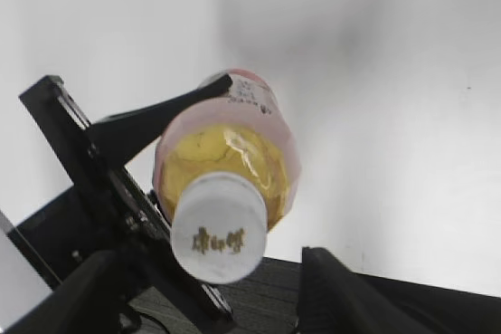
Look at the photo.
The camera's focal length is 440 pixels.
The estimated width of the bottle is 6 centimeters.
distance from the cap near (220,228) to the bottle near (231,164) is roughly 3 centimeters
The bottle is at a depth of 15 centimeters.
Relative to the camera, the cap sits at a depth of 13 centimeters.
